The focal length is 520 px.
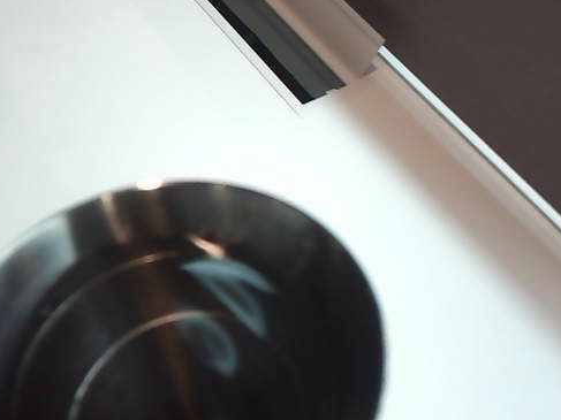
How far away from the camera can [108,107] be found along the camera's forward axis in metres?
0.51

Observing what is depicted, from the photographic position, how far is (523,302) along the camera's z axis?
50.7 cm

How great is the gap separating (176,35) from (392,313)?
377mm

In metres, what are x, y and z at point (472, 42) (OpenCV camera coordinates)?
(0.190, -0.167, 0.530)

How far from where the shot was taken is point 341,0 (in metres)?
0.60

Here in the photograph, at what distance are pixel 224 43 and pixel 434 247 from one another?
0.32m

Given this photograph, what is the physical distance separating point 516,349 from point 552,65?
0.843 ft

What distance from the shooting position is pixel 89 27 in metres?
0.56

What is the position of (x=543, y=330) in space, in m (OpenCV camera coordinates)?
(0.244, 0.112, 0.495)

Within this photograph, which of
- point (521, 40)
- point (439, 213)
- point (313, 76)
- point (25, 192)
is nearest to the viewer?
point (25, 192)

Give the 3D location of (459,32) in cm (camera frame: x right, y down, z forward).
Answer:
(17.9, -17.8, 53.8)

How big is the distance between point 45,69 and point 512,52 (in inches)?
17.66

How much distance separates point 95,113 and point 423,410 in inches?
15.50

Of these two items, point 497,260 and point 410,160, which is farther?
point 410,160

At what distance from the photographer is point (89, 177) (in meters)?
0.46

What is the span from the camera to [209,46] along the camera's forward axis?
0.59 metres

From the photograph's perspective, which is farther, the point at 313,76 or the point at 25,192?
the point at 313,76

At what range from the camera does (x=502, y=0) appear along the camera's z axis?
489mm

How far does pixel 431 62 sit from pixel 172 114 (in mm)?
286

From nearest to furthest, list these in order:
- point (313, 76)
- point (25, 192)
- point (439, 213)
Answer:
point (25, 192)
point (439, 213)
point (313, 76)

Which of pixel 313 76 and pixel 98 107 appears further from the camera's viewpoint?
pixel 313 76

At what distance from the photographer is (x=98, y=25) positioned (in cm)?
56.2

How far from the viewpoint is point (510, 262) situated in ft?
1.74
